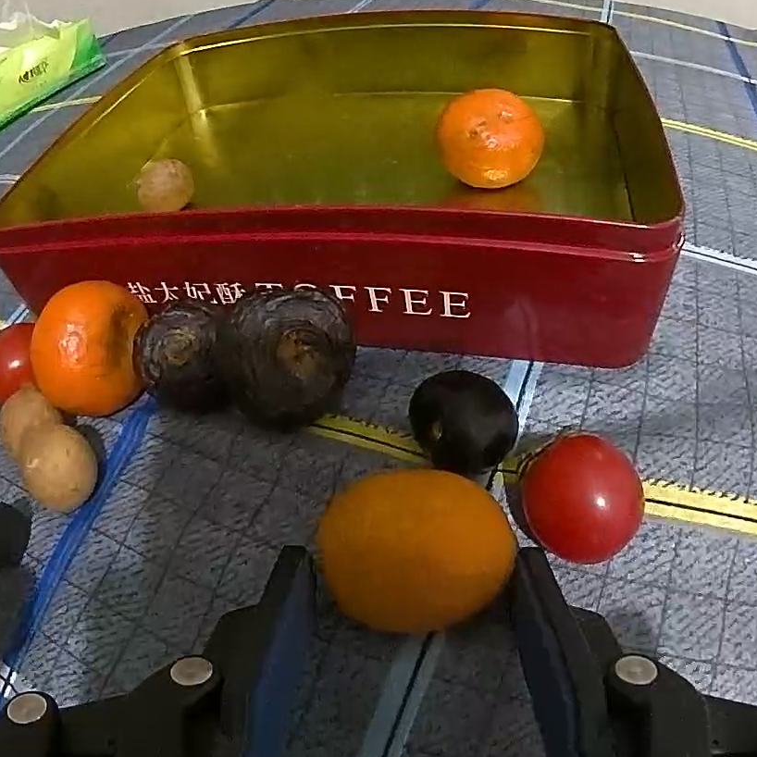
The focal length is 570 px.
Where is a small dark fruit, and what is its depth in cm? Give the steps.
Position in the image: (463, 420)
Endpoints: (409, 402), (515, 443)
Apparent span = √((515 - 409)² + (443 - 402)²) = 114 px
Physical span ≈ 2.8 cm
Distance = focal length × physical span / apparent span = 570 × 2.8 / 114 = 14.0 cm
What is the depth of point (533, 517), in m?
0.122
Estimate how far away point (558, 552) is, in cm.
12.2
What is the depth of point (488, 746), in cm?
10.8
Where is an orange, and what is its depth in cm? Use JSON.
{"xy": [416, 550], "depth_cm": 10.5}
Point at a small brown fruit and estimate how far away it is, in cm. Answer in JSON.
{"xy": [165, 184], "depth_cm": 20.8}
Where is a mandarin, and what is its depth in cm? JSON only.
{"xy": [490, 138], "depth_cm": 18.8}
